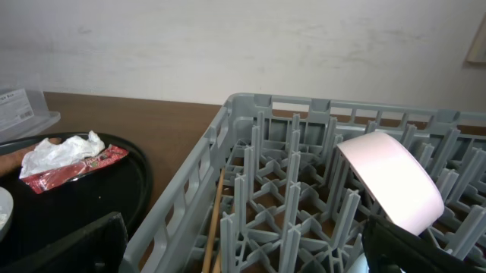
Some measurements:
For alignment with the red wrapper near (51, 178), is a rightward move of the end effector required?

No

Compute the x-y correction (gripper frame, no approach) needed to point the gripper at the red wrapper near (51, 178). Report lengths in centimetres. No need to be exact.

Left 28 cm; down 13 cm

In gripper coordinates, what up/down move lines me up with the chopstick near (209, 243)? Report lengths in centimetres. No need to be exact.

Down 14 cm

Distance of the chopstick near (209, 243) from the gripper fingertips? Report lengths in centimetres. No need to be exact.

19 cm

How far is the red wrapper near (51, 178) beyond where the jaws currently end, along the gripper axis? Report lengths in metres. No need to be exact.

0.22 m

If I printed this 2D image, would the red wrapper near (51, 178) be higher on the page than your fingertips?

Yes

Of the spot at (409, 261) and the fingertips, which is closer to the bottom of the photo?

The spot at (409, 261)

